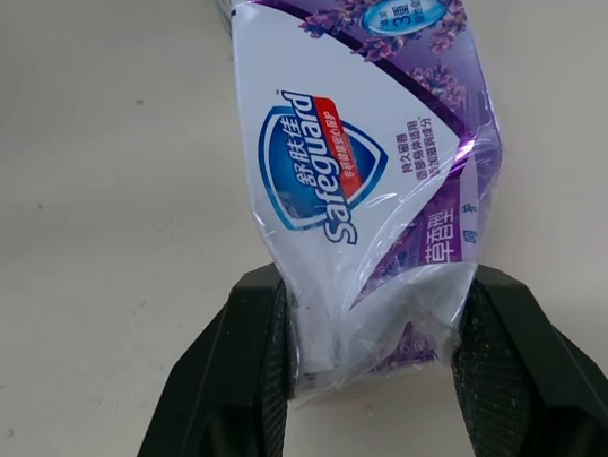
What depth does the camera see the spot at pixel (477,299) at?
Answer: about 0.078 metres
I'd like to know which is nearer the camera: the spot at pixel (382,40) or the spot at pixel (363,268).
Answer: the spot at pixel (363,268)
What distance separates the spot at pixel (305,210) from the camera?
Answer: about 0.090 metres
